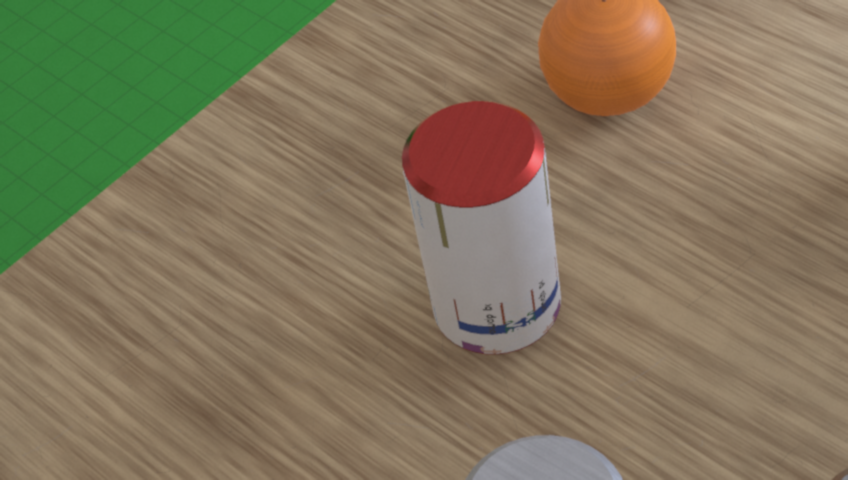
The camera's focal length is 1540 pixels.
camera-to-can at 484,225 distance (inches): 27.5
camera-to-point at 551,250 distance (inches): 29.4
camera-to-point at 202,350 distance (inches): 31.8
camera-to-point at 31,169 distance (inches): 79.1
